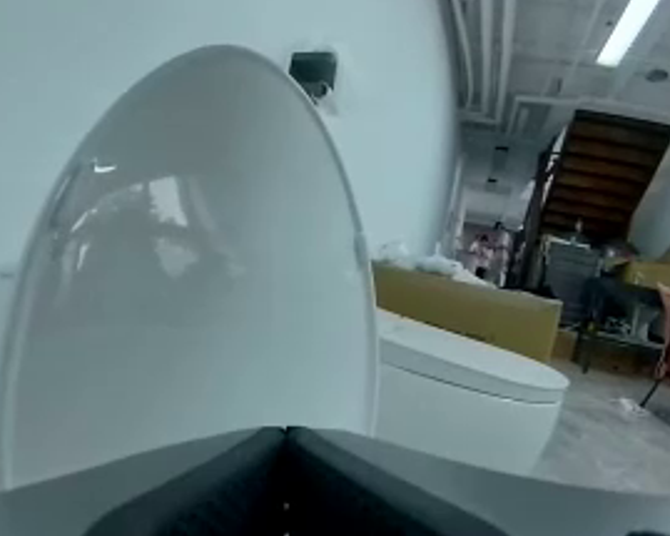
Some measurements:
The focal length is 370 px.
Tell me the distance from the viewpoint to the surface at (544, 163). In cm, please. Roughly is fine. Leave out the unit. 454
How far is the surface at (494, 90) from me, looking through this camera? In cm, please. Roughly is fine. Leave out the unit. 375
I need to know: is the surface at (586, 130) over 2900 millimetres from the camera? Yep.
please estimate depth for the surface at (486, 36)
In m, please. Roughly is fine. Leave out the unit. 2.78
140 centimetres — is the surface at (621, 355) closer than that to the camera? Nope.
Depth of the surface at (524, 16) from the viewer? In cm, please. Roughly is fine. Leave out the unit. 284
